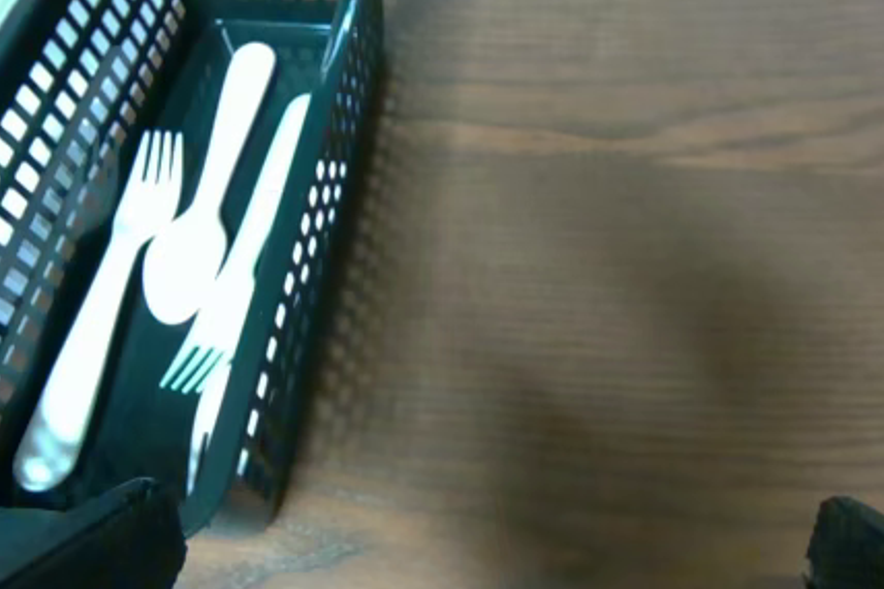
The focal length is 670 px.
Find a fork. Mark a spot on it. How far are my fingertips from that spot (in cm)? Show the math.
Where the fingertips would meet: pixel (488, 543), depth ≈ 9.5 cm
Fork: pixel (149, 203), depth ≈ 30.0 cm
Ahead = object depth - fingertip depth = 30.0 - 9.5 = 20.5 cm
Right of the fingertips ≈ -15.3 cm
Down from the fingertips ≈ -7.7 cm
Distance = √(ahead² + right² + down²) = √(20.5² + (-15.3)² + (-7.7)²) = 26.7 cm
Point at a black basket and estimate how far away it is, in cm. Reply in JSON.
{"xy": [145, 1], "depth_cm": 31.7}
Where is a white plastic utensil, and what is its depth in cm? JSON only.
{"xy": [186, 255], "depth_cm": 28.4}
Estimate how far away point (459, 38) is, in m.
0.364
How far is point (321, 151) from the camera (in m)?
0.222
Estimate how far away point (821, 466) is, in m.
0.251
